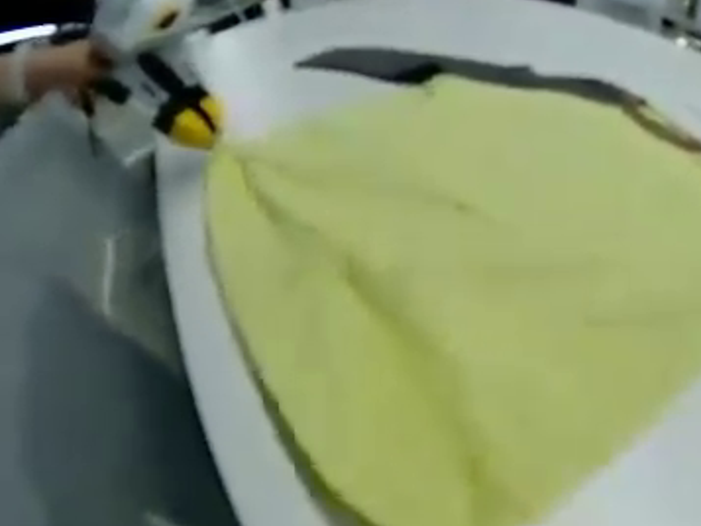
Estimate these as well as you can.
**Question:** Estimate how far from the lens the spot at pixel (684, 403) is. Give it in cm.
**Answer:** 12.9

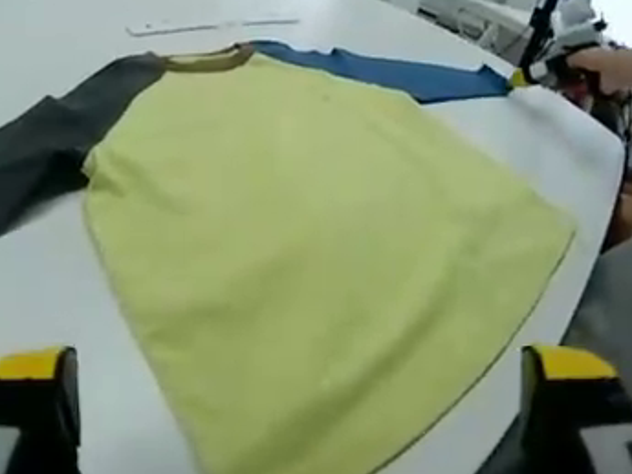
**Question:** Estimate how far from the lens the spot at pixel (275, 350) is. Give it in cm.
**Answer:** 19.2

